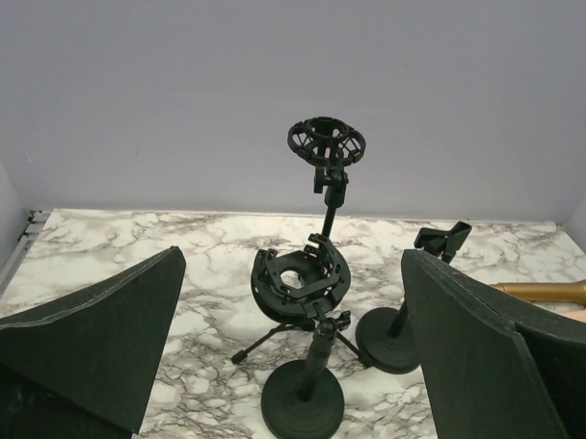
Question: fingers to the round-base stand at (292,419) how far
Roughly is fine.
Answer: about 40 centimetres

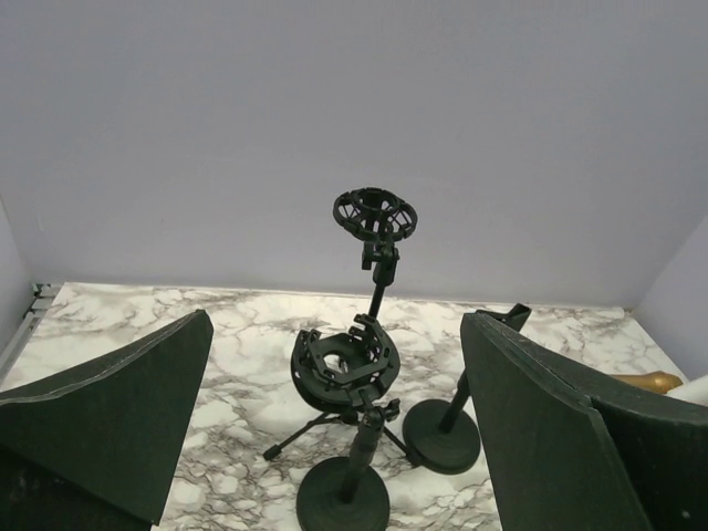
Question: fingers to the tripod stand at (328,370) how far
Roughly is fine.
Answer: about 26 centimetres

